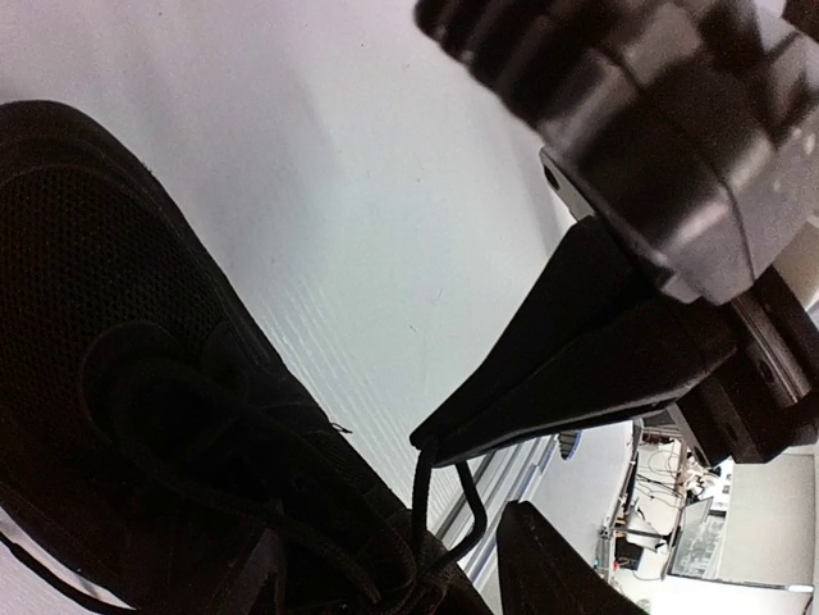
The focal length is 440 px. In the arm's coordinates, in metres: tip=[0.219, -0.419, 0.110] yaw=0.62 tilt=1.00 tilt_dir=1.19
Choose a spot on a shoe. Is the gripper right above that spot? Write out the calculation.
Shoe: at (172, 464)
Going straight down, the gripper lands at: (344, 500)
Gap right in the picture ≈ -0.041 m
Gap up in the picture ≈ 0.016 m
Picture right, in the arm's axes = (cos(yaw), sin(yaw)) = (cos(0.62), sin(0.62)) = (0.814, 0.581)
Picture up, in the arm's axes = (-sin(yaw), cos(yaw)) = (-0.581, 0.814)
Move = gap right · picture right + gap up · picture up = -0.041 · (0.814, 0.581) + 0.016 · (-0.581, 0.814) = (-0.043, -0.011) m
Goal = tip + move = (0.219, -0.419) + (-0.043, -0.011) = (0.176, -0.430) m
Distance to move = √((-0.043)² + (-0.011)²) = 0.044 m
Lined up (within 0.02 m)? 0.044 ≥ 0.02, so no
